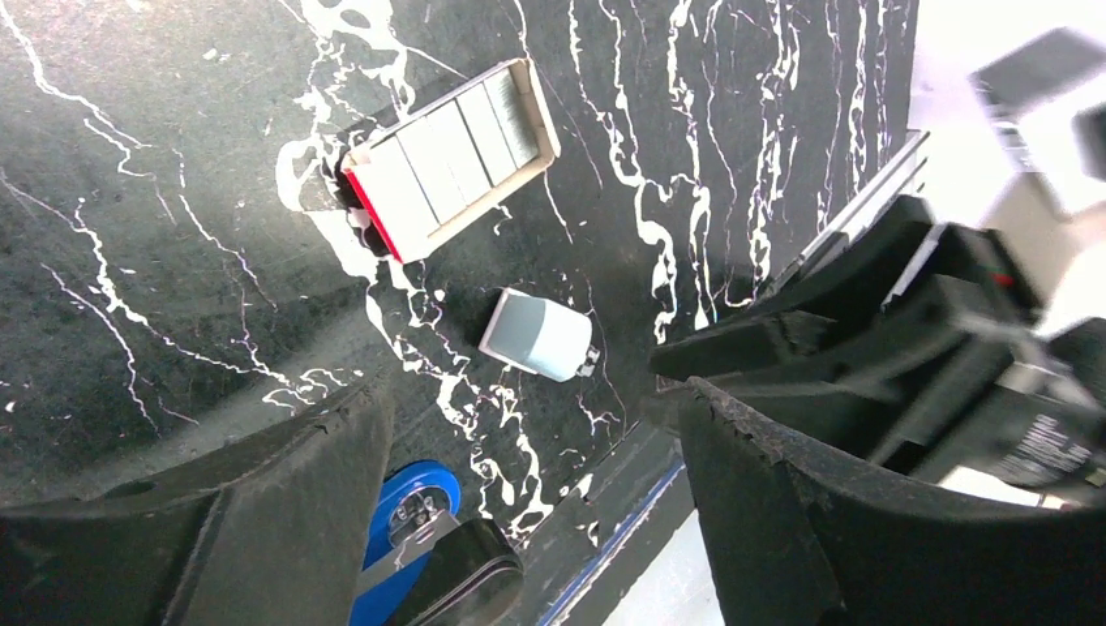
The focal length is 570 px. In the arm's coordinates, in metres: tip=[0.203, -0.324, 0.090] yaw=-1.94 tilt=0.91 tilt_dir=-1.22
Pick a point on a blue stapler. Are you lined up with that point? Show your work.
Blue stapler: at (412, 522)
Going straight down, the gripper lands at: (388, 318)
Gap right in the picture ≈ -0.002 m
Gap up in the picture ≈ -0.082 m
Picture right, in the arm's axes = (cos(yaw), sin(yaw)) = (cos(-1.94), sin(-1.94)) = (-0.361, -0.933)
Picture up, in the arm's axes = (-sin(yaw), cos(yaw)) = (0.933, -0.361)
Move = gap right × picture right + gap up × picture up = -0.002 × (-0.361, -0.933) + (-0.082) × (0.933, -0.361) = (-0.076, 0.031) m
Target = tip + move = (0.203, -0.324) + (-0.076, 0.031) = (0.127, -0.293) m
Length of the move = √((-0.076)² + 0.031²) = 0.082 m
Lined up (within 0.02 m)? 0.082 ≥ 0.02, so no
